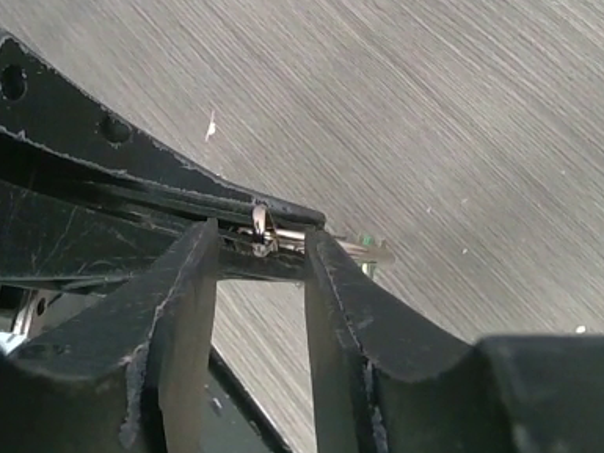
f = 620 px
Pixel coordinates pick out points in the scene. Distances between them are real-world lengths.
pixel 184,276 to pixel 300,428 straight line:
13.3 in.
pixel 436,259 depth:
15.9 in.
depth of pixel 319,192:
16.7 in.
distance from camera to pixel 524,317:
15.3 in.
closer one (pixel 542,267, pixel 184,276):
Pixel 184,276.
